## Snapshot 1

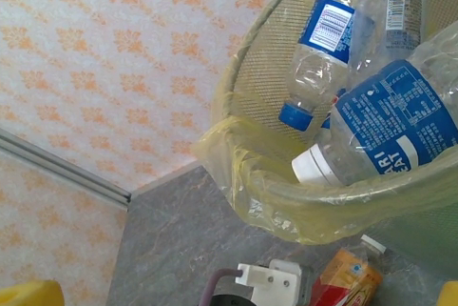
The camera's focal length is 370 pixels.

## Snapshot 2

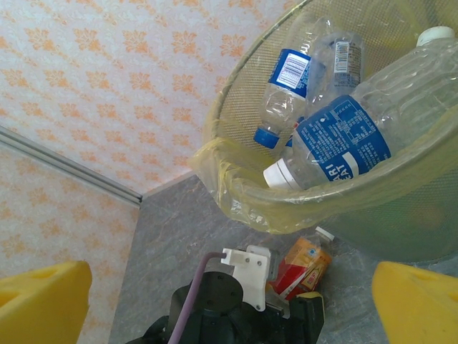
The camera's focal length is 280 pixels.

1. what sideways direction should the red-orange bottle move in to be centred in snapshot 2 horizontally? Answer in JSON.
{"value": "left"}
